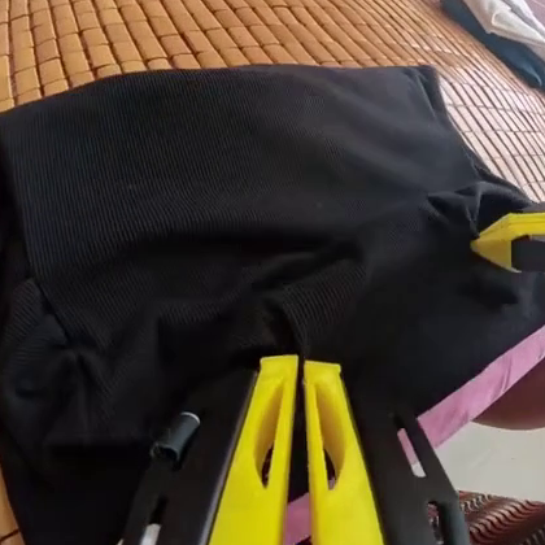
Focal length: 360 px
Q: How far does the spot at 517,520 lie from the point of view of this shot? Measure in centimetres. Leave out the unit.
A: 38.5
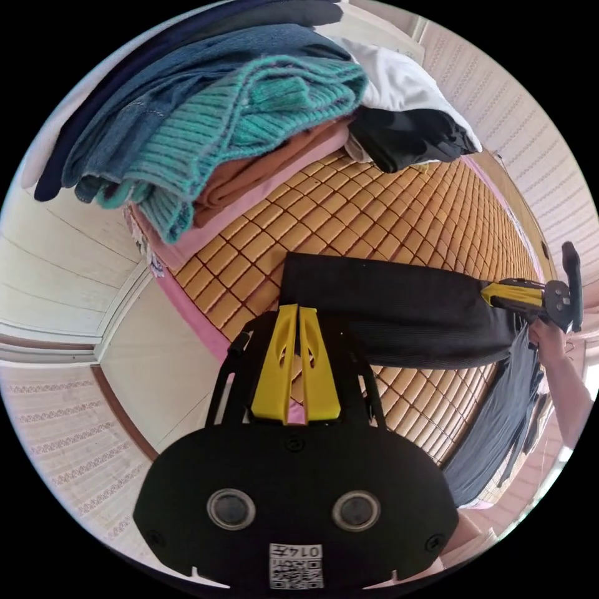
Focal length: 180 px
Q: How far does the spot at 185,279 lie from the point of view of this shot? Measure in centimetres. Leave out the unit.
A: 21.0
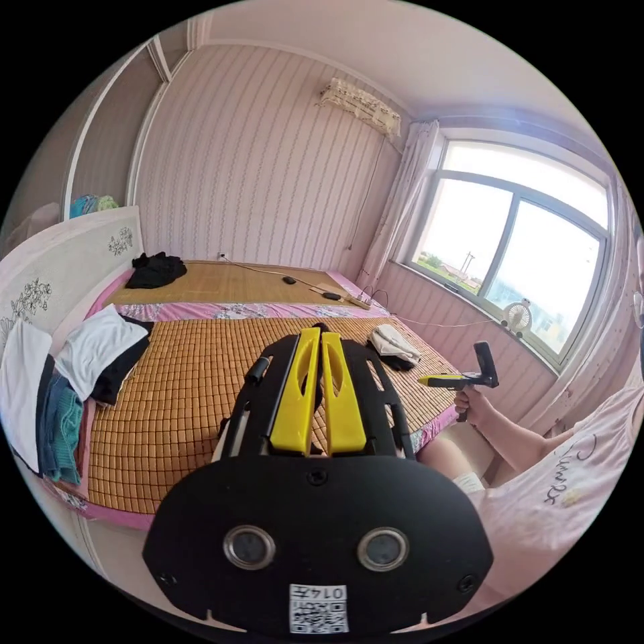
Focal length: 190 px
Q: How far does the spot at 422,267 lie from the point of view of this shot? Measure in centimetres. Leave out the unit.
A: 229.3
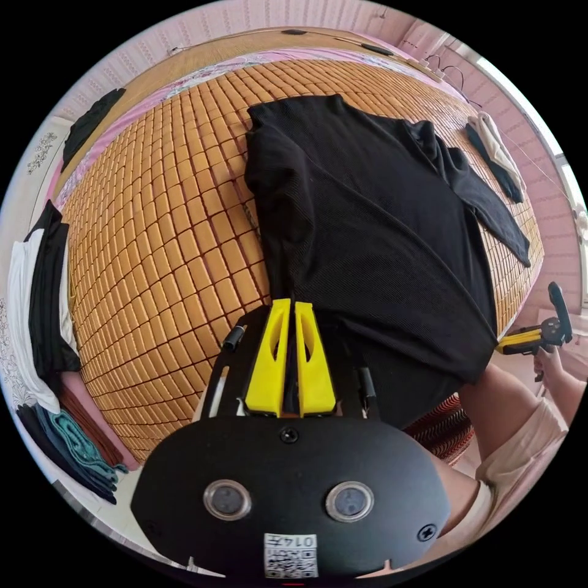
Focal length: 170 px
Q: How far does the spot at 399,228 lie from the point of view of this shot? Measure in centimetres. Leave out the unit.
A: 21.2
